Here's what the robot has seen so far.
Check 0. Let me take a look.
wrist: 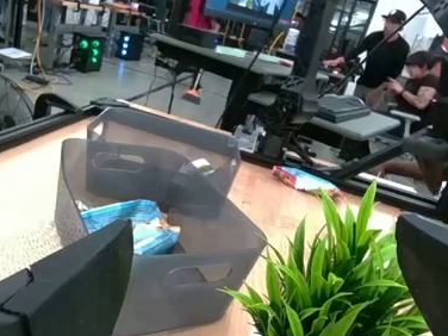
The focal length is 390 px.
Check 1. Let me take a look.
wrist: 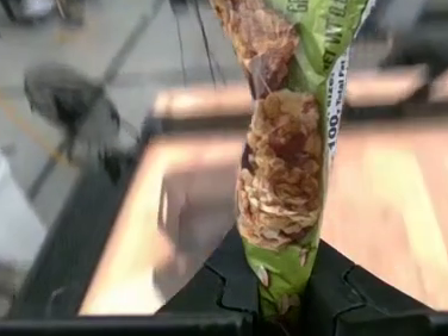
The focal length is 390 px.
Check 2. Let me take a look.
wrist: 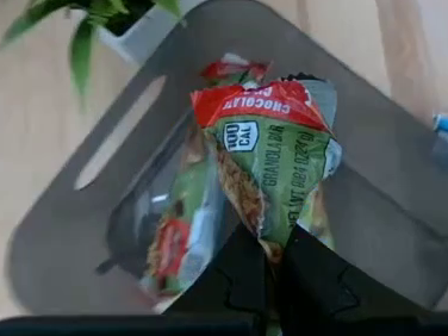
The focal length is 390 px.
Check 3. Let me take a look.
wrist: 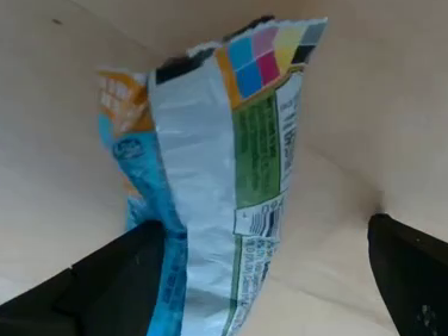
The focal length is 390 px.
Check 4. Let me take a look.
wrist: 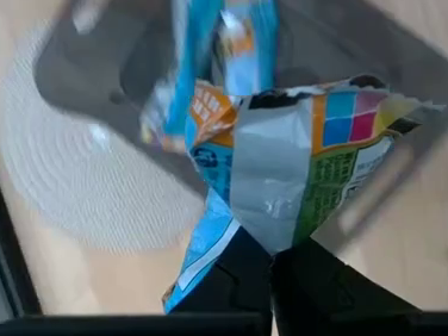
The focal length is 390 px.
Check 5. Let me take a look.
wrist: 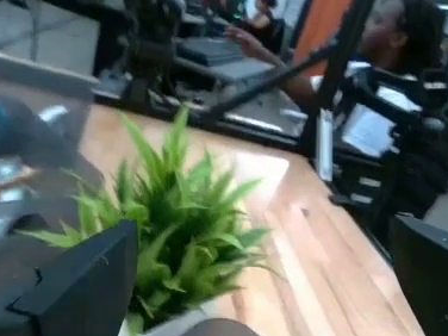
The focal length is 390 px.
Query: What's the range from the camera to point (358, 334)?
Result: 35.8 cm
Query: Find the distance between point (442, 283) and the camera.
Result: 8.4 cm
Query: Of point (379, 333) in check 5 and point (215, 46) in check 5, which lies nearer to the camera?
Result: Point (379, 333) in check 5
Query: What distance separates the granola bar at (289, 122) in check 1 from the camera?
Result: 6.6 cm
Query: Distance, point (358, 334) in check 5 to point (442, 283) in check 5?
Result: 31.3 cm
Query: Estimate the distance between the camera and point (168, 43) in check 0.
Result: 129.5 cm
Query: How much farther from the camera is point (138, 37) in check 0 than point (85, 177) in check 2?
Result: 530.6 cm
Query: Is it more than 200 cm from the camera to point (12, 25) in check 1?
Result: Yes
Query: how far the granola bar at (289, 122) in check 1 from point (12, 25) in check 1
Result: 534.8 cm
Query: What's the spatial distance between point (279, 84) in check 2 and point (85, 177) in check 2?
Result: 15.1 cm
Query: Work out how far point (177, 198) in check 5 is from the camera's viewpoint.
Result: 21.3 cm
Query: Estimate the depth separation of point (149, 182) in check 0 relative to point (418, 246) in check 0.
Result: 36.5 cm
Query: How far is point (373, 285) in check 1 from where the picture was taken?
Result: 6.7 cm
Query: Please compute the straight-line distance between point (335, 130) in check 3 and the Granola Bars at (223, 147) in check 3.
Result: 2.8 cm
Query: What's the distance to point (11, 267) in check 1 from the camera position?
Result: 178.6 cm
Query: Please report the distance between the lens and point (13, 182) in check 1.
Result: 165.7 cm
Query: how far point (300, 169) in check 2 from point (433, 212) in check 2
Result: 16.8 cm
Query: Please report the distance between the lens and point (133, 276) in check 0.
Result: 25.8 cm
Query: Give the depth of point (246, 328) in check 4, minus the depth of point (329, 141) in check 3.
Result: -5.4 cm
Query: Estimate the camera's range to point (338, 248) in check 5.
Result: 49.7 cm
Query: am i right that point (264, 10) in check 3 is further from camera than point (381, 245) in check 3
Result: No
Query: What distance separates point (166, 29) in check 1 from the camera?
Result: 355.8 cm
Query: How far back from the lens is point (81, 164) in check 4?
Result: 31.7 cm
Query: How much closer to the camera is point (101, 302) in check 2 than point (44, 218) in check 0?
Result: 19.4 cm
